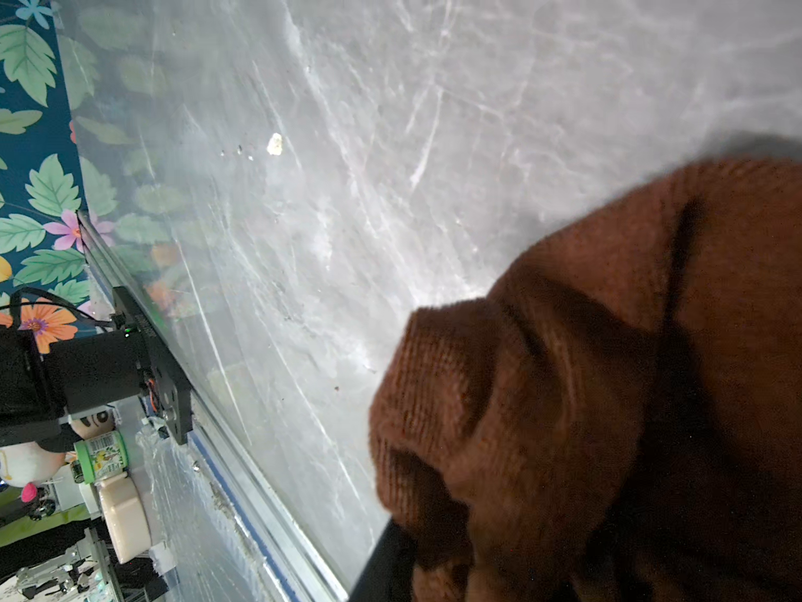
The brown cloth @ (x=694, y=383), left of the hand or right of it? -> Right.
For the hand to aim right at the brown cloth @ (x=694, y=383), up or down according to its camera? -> Up.
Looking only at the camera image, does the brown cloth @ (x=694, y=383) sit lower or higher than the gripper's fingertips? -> Higher.
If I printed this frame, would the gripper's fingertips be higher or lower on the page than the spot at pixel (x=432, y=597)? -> Higher.
